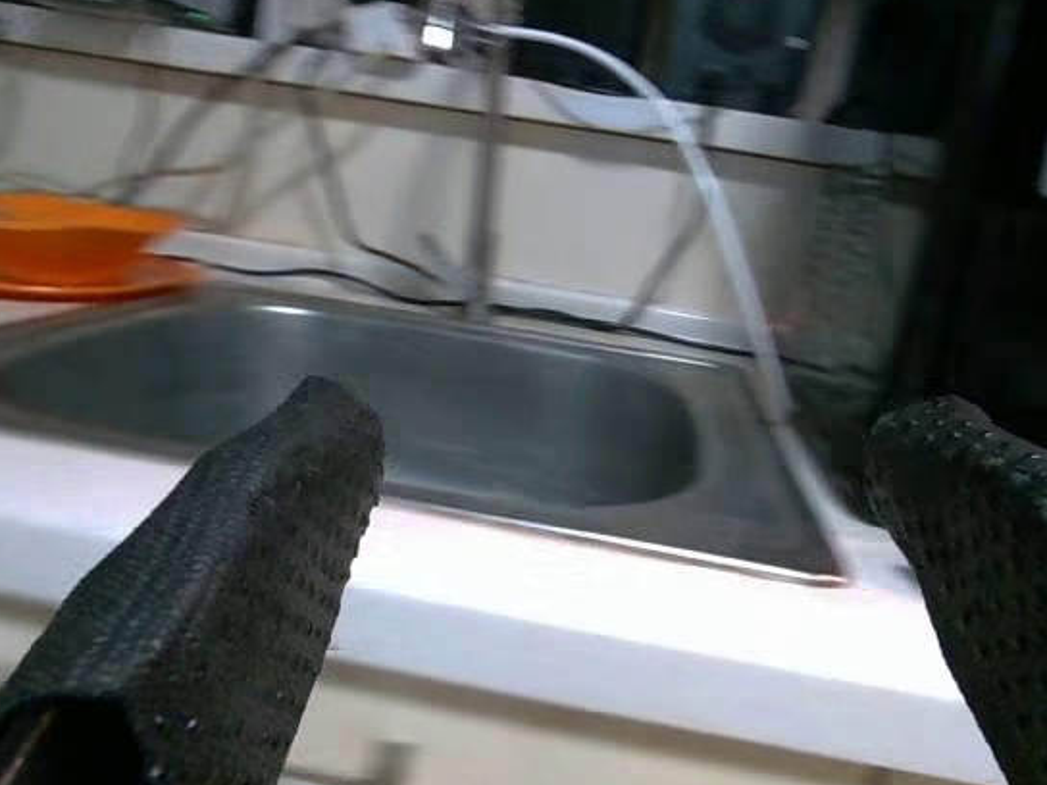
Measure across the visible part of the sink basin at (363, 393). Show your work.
True span: about 53.7 cm
Endpoints: (11, 326), (788, 476)
Span in the image = sqrt((788 - 11)^2 + (476 - 326)^2) = 791 px
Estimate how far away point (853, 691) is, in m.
0.277
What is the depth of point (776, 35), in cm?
76.6
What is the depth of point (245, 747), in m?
0.065
